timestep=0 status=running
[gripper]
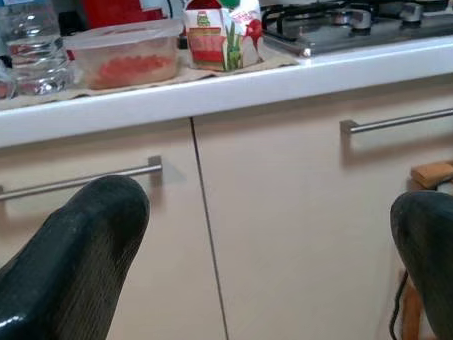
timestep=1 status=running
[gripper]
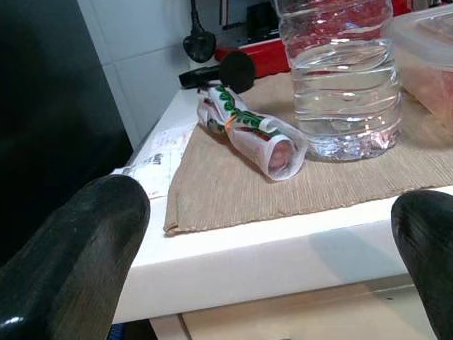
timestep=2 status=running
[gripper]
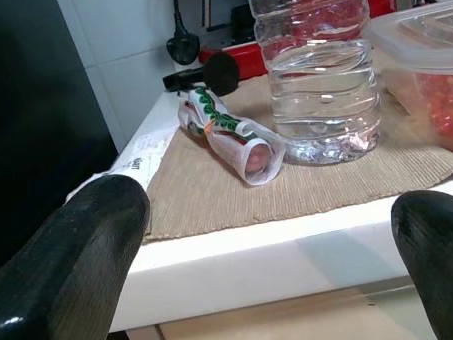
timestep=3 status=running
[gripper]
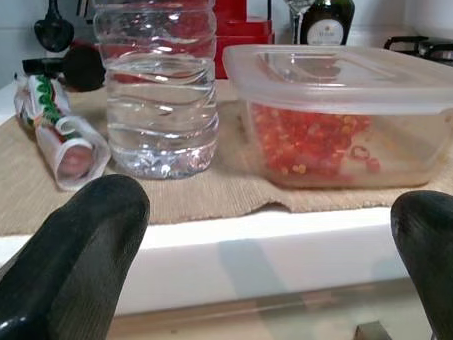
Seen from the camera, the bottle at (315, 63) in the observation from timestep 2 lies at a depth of 21cm.
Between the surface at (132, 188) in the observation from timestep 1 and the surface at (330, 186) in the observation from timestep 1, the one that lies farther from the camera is the surface at (330, 186) in the observation from timestep 1.
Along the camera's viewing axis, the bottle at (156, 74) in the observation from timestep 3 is 20cm out.
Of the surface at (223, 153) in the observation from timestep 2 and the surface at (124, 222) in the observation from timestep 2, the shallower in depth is the surface at (124, 222) in the observation from timestep 2.
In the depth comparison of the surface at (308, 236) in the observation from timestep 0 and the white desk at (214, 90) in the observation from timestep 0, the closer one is the white desk at (214, 90) in the observation from timestep 0.
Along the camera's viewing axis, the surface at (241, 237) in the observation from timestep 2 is 20cm out.
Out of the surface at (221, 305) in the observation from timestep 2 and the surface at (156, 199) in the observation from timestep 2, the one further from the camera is the surface at (156, 199) in the observation from timestep 2.
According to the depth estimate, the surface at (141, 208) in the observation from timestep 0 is 10cm from the camera.
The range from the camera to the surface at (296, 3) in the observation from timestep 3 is 59cm.
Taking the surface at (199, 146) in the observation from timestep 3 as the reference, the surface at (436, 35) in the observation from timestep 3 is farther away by 35cm.
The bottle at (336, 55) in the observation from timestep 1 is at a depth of 21cm.
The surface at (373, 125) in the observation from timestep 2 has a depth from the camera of 23cm.
